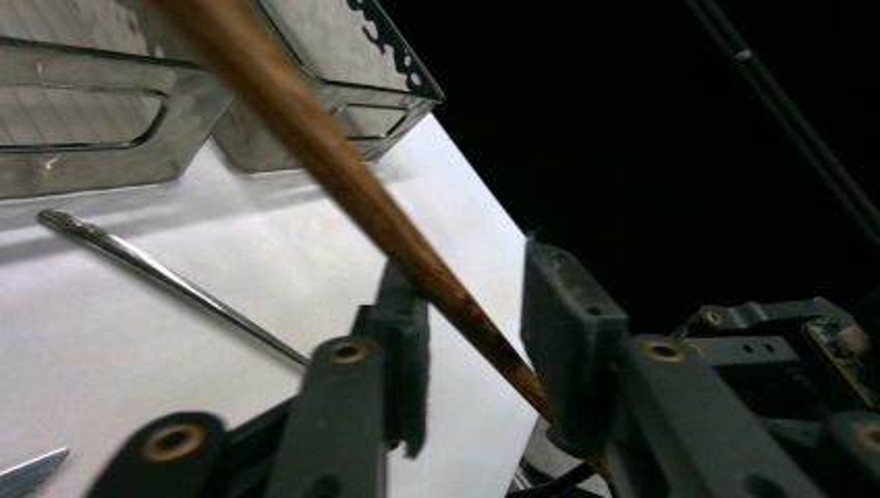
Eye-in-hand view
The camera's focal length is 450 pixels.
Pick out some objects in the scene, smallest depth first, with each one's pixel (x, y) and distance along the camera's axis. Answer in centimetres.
clear plastic bin: [96, 94], 14.4 cm
silver metal utensil: [117, 247], 18.2 cm
clear plastic bin: [358, 65], 36.7 cm

